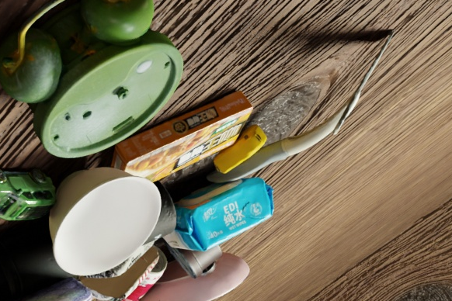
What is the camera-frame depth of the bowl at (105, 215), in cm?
69.2
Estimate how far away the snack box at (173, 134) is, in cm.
73.7
